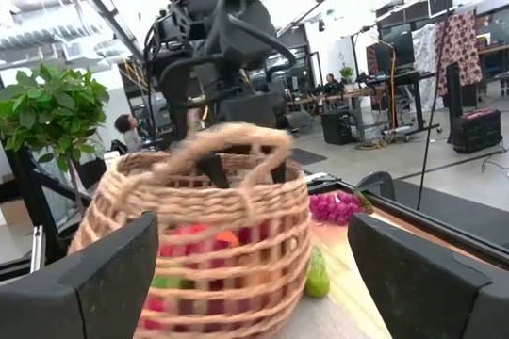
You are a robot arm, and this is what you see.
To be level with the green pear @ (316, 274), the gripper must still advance 24 centimetres.
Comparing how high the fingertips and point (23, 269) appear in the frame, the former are higher.
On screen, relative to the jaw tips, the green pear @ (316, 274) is lower.
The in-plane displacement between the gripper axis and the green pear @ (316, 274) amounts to 10 centimetres to the right and 22 centimetres down.
